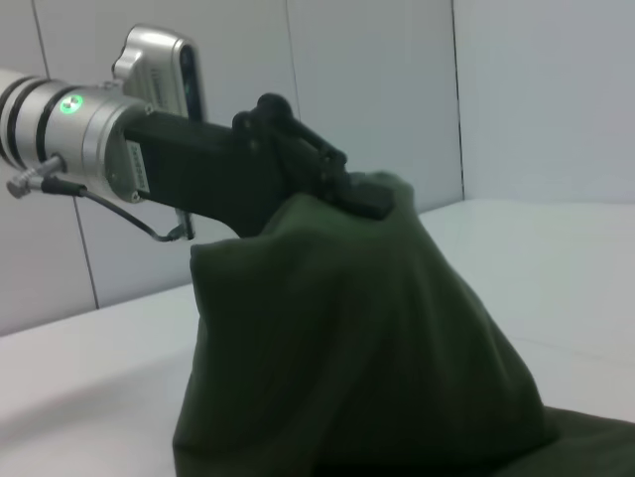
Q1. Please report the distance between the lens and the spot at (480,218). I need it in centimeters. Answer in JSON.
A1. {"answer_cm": 109.1}

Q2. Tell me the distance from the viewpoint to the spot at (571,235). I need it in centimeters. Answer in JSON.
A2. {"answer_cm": 88.2}

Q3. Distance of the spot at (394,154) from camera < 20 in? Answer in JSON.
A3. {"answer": false}

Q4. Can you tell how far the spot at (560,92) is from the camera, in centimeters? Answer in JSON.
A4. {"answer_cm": 108.3}

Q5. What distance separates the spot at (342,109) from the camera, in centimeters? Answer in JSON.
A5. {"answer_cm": 106.3}

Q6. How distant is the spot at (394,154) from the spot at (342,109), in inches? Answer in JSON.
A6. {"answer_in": 6.0}

